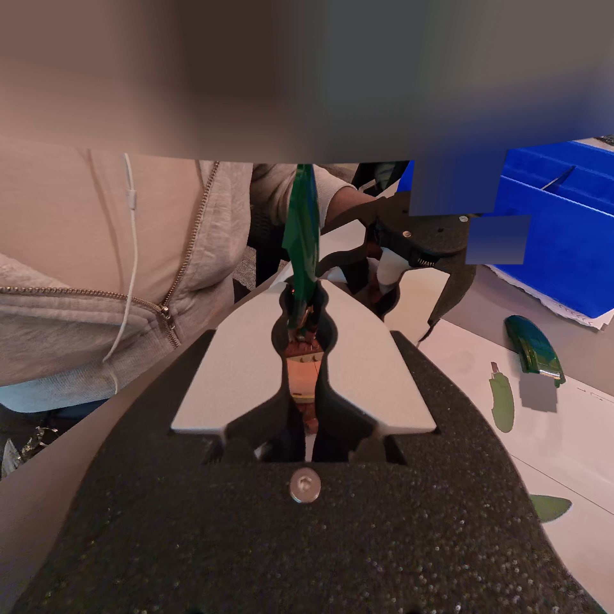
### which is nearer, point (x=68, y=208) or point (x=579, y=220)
Point (x=68, y=208).

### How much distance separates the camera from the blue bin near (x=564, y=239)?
265mm.

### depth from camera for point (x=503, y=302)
300mm.

